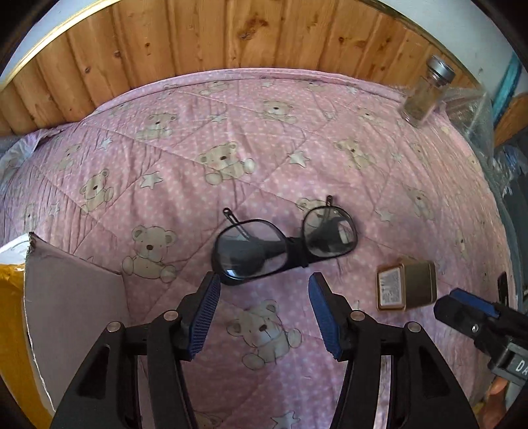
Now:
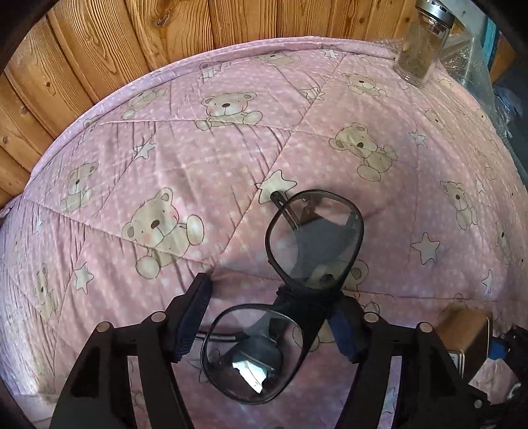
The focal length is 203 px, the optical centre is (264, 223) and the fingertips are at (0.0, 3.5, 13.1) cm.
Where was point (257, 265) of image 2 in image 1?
[282, 191]
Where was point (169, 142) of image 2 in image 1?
[237, 118]
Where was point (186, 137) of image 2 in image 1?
[249, 119]
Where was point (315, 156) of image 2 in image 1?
[323, 149]
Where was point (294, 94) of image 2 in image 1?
[319, 113]
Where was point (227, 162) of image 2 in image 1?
[273, 139]
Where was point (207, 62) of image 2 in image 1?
[265, 75]
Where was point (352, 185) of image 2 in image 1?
[342, 168]
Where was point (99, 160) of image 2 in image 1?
[179, 114]
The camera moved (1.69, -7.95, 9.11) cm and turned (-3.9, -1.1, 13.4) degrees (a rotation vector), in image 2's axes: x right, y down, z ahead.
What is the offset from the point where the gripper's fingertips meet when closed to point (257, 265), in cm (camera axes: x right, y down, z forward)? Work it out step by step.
In image 1: (282, 191)
Lens distortion: small
Without the rotation = (282, 191) rotated by (3.9, 1.1, -13.4) degrees = (277, 173)
Parallax in y = 173 - 265 = -92 px
Pixels from centre = 173 - 223 = -50 px
Depth = (focal length * move down - pixels from centre * move ahead) / parallax = (203 * (-7.95) - (-50) * 9.11) / (-92) = (-1613.85 - (-455.5)) / (-92) = -1158.35 / (-92) = 12.6 cm
Right of the camera = (x - centre x) * depth / focal length = (257 - 264) * 12.6 / 203 = -0.4 cm
Down from the camera = (y - centre y) * depth / focal length = (265 - 223) * 12.6 / 203 = 2.6 cm
Offset = (right, down, depth) - fingertips = (-0.4, 2.6, 12.6) - (0.0, 3.5, 13.1) = (-0.4, -0.9, -0.5) cm
Would the fingertips close on that exact spot? yes
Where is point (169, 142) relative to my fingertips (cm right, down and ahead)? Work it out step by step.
In image 1: (237, 118)
Lens distortion: too large to triangulate
Depth by eye: about 15.7 cm
Right of the camera: about -8.5 cm
Down from the camera: about -7.3 cm
Offset = (right, down, depth) - fingertips = (-8.5, -7.3, 15.7) - (0.0, 3.5, 13.1) = (-8.5, -10.8, 2.6) cm
Would the fingertips close on that exact spot? no
